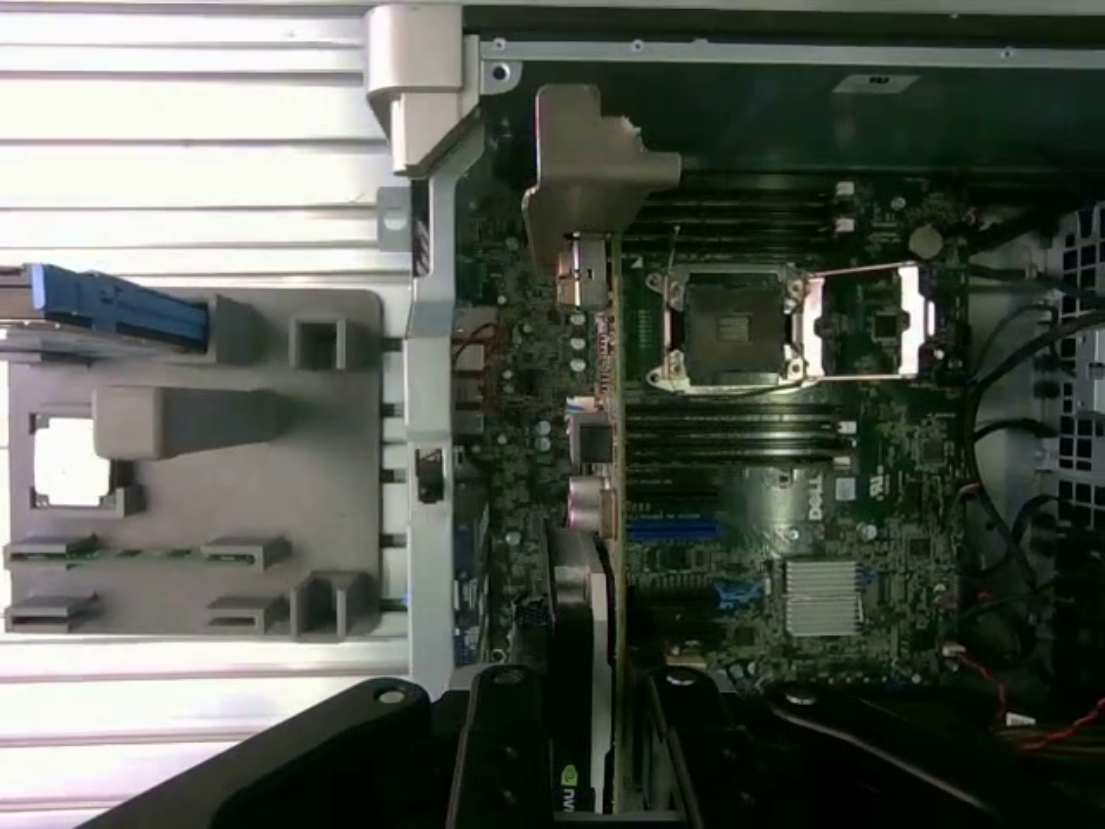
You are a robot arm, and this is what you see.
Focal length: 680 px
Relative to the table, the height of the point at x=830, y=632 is 0.019 meters.
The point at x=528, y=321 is 0.017 meters above the table.
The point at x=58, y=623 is 0.030 meters above the table.
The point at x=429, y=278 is 0.152 meters above the table.
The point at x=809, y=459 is 0.019 meters above the table.
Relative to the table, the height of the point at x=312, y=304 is 0.000 meters.
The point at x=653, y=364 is 0.017 meters above the table.
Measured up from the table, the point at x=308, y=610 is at 0.031 meters.
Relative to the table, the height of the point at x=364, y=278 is 0.000 meters.
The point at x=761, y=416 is 0.017 meters above the table.
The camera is 0.412 meters above the table.
